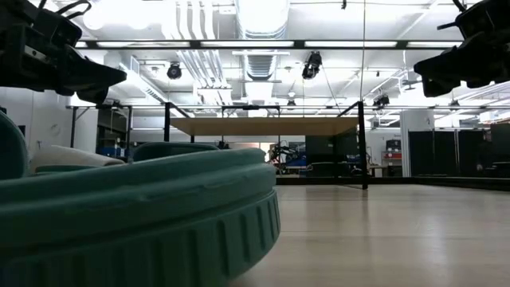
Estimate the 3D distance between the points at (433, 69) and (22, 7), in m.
0.597
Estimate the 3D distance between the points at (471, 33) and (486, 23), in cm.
2.4
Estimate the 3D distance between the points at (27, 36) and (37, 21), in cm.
6.5
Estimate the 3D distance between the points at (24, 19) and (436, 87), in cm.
66.5
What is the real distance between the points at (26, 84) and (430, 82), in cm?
63.2
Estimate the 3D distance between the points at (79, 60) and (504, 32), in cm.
57.1
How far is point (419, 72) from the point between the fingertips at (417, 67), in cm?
0.9
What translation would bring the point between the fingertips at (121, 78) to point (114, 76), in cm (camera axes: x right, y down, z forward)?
-0.7, -0.1, -0.6
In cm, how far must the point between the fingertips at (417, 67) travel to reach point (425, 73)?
1.4
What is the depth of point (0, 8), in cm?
37.0
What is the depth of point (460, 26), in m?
0.386
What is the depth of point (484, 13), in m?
0.348
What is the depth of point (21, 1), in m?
0.386
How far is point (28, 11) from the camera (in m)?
0.395
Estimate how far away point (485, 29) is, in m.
0.355
